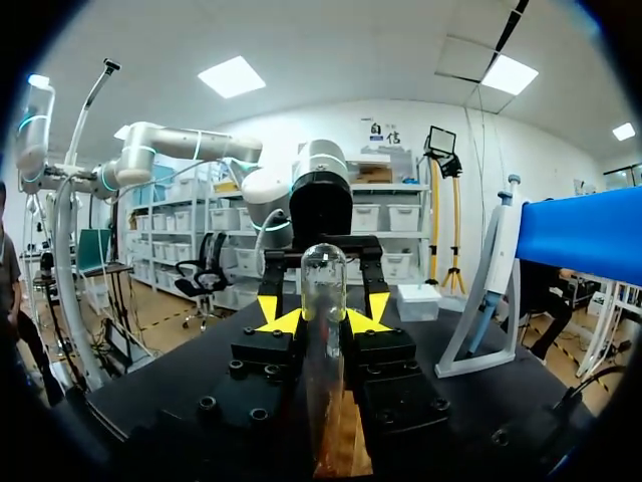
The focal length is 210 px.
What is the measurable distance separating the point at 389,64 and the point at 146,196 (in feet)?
12.679

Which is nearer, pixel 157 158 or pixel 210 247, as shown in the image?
pixel 210 247

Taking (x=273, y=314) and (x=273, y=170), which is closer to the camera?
(x=273, y=314)

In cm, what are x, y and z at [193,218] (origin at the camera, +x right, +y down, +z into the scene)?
(-157.2, -19.2, 217.2)

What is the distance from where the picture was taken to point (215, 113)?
2.423 meters

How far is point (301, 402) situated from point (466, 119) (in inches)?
121.53

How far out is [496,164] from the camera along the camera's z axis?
6.314 ft

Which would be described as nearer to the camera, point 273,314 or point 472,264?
point 273,314

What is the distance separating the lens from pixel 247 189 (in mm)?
361

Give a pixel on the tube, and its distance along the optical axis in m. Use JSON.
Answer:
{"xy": [323, 342], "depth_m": 0.099}

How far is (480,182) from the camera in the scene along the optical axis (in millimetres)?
1956

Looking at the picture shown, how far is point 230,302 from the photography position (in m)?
2.126

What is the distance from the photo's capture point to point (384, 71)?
1.679 meters

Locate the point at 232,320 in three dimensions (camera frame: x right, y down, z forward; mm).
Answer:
(-237, 220, 472)

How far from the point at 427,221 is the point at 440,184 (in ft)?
1.764

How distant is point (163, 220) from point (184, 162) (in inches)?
43.55

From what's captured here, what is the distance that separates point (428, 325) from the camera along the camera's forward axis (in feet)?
1.423

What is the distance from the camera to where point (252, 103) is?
2318 millimetres
